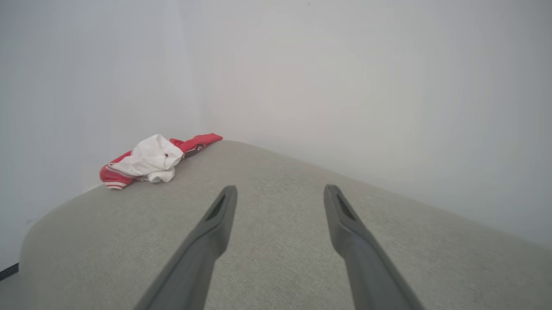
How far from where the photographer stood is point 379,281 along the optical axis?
2.41 inches

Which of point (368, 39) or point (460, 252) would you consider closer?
point (460, 252)

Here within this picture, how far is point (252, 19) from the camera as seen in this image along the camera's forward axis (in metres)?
0.61

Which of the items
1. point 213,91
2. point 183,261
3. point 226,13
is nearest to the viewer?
point 183,261

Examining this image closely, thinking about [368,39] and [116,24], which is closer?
[368,39]

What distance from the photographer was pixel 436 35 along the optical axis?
0.39 m

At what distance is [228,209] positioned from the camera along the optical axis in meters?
0.09

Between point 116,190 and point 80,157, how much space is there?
1.509ft

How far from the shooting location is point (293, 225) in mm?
325

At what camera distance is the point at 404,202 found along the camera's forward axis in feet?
1.25

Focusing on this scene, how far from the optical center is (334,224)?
0.09 meters

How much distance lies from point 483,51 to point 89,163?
1.12 meters

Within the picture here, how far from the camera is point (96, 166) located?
77.1 cm

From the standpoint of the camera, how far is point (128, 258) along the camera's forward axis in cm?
29.6

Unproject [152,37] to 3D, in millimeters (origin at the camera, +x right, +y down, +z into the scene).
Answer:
(-465, -441, 797)

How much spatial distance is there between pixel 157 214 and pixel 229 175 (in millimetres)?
152

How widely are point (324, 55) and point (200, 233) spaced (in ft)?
1.78

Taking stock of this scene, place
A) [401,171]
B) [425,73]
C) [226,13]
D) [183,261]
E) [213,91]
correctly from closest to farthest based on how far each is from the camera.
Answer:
1. [183,261]
2. [425,73]
3. [401,171]
4. [226,13]
5. [213,91]

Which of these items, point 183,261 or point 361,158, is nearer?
point 183,261

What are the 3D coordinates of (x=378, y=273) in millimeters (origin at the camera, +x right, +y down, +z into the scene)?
(31, 36, 63)

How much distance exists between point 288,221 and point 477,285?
0.24 m

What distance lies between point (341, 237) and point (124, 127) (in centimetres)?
96.0

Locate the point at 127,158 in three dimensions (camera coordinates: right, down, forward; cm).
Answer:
(-30.9, 0.9, 44.4)
